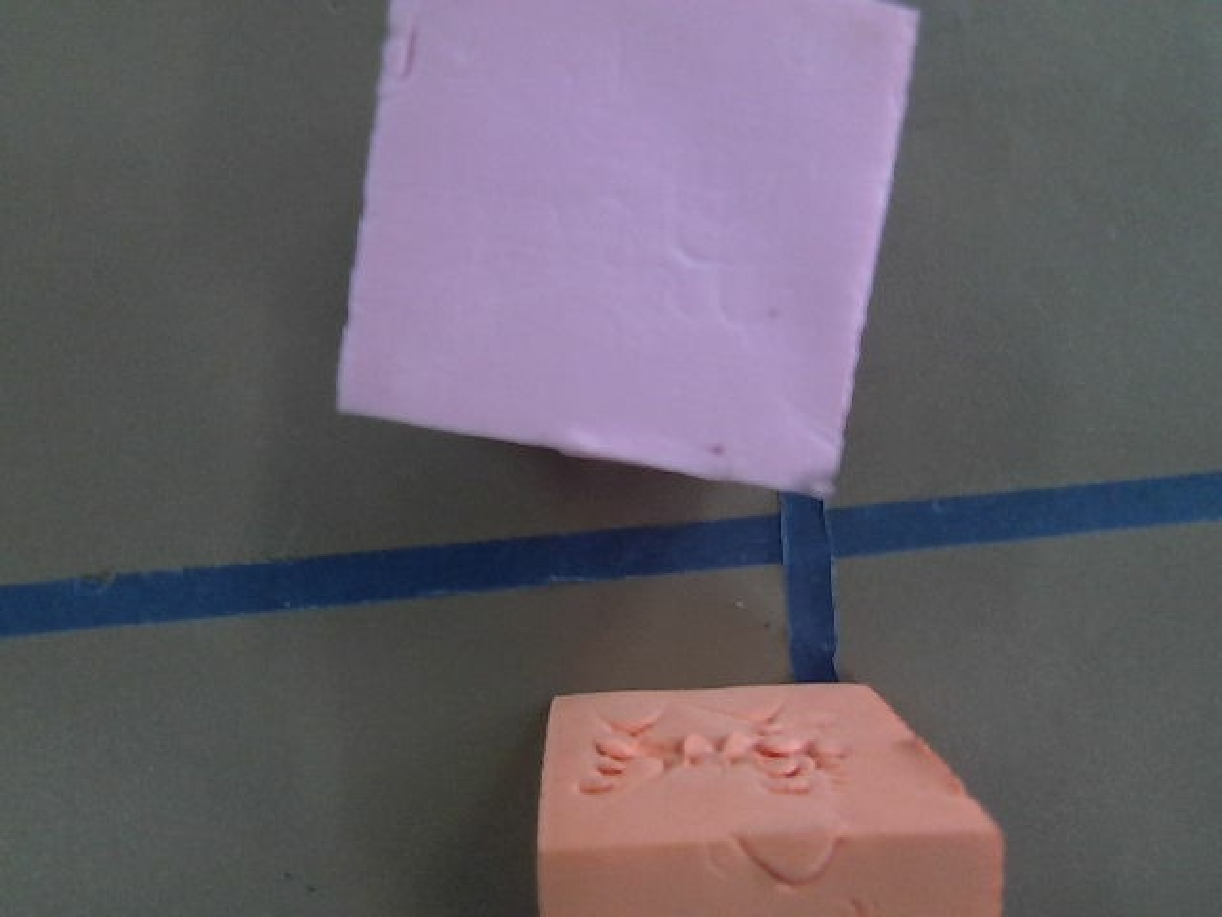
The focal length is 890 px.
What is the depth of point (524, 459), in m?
0.168
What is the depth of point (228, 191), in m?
0.160
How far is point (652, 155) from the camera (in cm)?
10.5
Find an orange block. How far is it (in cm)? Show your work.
Location: (764, 812)
Endpoints: (539, 800), (974, 800)
Size in the image = 974 − 539 = 435 px
True size ≈ 6.1 cm
Distance = focal length × true size / size in the image = 890 × 6.1 / 435 = 12.5 cm
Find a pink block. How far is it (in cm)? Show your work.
Location: (621, 230)
Endpoints: (367, 174), (877, 252)
Size in the image = √((877 − 367)² + (252 − 174)²) = 516 px
True size ≈ 6.2 cm
Distance = focal length × true size / size in the image = 890 × 6.2 / 516 = 10.7 cm
